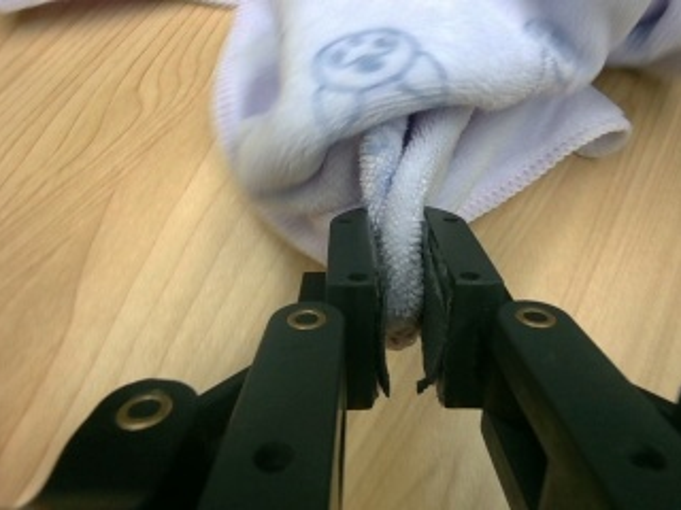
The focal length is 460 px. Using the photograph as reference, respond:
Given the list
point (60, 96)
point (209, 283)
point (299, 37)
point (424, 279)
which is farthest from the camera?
point (60, 96)

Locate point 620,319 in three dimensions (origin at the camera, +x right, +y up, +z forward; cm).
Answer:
(8.5, -2.0, 13.5)

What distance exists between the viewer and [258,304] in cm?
14.2

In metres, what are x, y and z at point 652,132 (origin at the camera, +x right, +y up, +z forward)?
(0.114, 0.045, 0.163)

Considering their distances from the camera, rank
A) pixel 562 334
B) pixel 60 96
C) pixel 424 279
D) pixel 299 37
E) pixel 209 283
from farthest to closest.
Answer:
pixel 60 96 → pixel 209 283 → pixel 299 37 → pixel 424 279 → pixel 562 334

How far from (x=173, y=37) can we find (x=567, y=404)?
198mm

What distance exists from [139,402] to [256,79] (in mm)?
120

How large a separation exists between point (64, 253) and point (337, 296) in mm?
113

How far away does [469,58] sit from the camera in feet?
0.341

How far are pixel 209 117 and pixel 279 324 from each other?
12.2 centimetres

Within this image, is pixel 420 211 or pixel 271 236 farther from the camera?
pixel 271 236

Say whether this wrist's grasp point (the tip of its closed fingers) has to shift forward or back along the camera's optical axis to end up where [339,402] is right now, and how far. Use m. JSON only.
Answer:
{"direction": "back", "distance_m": 0.050}

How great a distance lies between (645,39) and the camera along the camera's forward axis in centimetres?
15.0

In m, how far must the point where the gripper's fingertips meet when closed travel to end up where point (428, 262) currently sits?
0.015

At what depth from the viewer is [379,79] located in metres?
0.104

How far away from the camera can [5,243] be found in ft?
0.506

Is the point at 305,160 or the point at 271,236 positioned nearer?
the point at 305,160

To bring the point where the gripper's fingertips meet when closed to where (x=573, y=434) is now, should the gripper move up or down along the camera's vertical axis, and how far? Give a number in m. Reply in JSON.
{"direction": "down", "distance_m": 0.018}

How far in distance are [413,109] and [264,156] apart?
0.126ft

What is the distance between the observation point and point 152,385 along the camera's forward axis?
0.066 m

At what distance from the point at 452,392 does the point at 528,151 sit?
0.298 feet

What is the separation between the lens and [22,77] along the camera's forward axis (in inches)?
7.28

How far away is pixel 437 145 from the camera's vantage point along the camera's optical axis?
4.48 inches

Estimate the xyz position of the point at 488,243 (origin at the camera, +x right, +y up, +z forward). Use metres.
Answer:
(0.048, 0.004, 0.147)

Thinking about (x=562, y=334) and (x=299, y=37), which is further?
(x=299, y=37)

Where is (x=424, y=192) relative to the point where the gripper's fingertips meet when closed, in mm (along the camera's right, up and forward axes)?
(5, 17, 1)

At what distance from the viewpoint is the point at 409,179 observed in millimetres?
110
